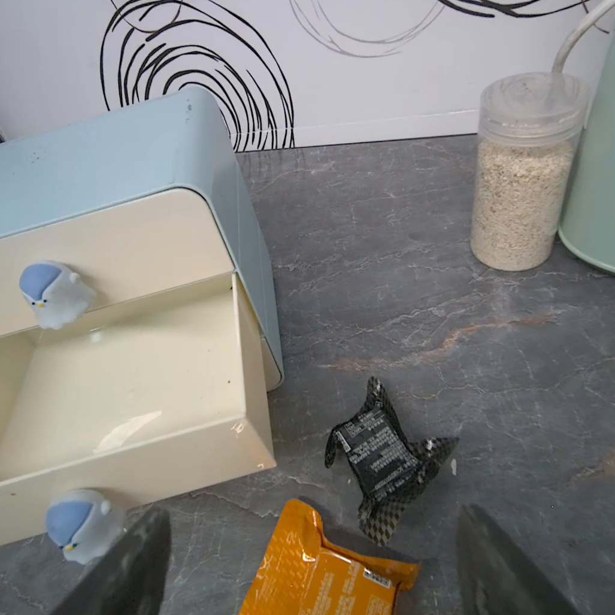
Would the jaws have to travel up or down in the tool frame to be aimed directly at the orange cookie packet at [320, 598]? Move down.
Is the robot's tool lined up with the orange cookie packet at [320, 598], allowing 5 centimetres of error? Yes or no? No.
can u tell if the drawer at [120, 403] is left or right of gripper It's left for the drawer at [120, 403].
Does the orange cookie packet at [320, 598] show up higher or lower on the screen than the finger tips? The orange cookie packet at [320, 598] is lower in the picture.
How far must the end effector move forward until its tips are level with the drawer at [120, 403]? Around 4.9 inches to go.
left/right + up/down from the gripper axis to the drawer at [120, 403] You'd move 4.6 inches left and 3.1 inches down.
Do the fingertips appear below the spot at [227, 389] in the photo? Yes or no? Yes.
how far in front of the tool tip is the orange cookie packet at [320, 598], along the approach Roughly 2.0 inches ahead of the tips.
